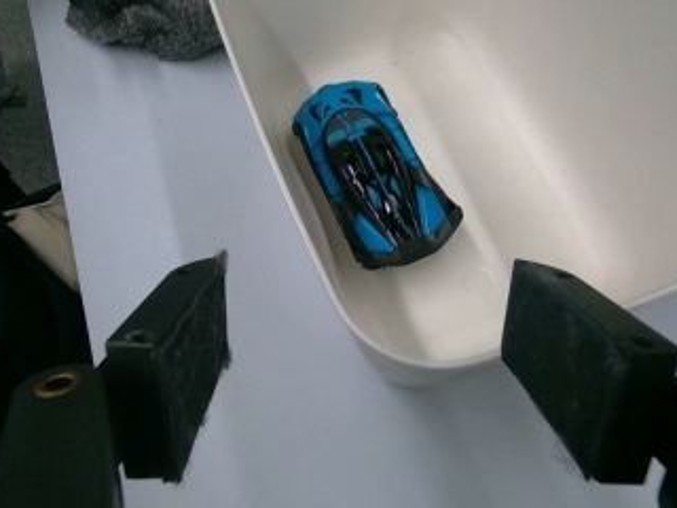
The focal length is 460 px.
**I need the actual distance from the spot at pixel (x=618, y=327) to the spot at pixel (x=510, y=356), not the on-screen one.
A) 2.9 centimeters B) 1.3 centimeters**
A

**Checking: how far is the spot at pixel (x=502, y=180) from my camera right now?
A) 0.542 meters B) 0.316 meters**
B

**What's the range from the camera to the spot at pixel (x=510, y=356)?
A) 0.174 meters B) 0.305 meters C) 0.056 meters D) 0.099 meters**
D

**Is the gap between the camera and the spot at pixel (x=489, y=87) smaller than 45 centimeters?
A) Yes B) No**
A

